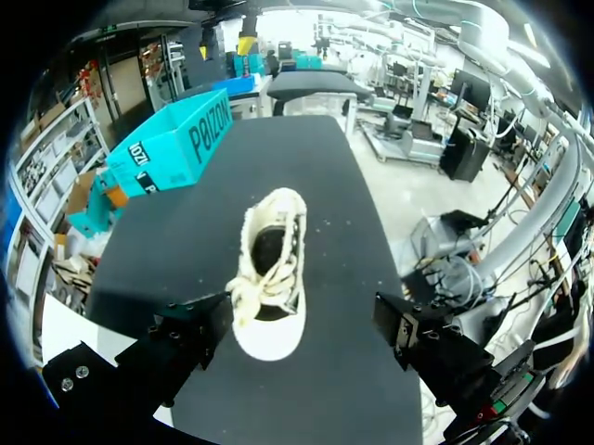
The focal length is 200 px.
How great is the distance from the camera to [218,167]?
46.6cm

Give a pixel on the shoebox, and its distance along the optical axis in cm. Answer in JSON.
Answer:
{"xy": [172, 143], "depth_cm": 32.7}

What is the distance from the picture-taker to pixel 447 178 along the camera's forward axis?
1.751 metres

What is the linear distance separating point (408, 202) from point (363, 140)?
1.049 metres

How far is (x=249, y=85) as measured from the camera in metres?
1.170

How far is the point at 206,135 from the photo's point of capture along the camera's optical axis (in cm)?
46.2

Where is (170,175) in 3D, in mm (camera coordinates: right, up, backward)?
(-322, 127, -390)

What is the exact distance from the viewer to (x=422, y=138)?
1.587m

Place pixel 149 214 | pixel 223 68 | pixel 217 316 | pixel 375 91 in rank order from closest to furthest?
pixel 217 316
pixel 149 214
pixel 223 68
pixel 375 91

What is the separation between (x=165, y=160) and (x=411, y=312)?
49.9 centimetres

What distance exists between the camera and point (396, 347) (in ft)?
0.222

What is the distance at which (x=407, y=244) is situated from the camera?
3.546 feet

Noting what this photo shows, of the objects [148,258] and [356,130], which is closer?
[148,258]

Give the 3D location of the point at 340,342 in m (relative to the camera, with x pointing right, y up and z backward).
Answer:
(0.052, -0.156, -0.230)

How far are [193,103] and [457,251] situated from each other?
1.463 meters

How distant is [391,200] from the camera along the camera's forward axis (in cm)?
146.6

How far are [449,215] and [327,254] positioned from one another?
2.929 feet

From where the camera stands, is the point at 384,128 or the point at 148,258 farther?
the point at 384,128

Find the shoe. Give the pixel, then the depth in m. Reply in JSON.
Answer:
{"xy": [270, 279], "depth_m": 0.205}
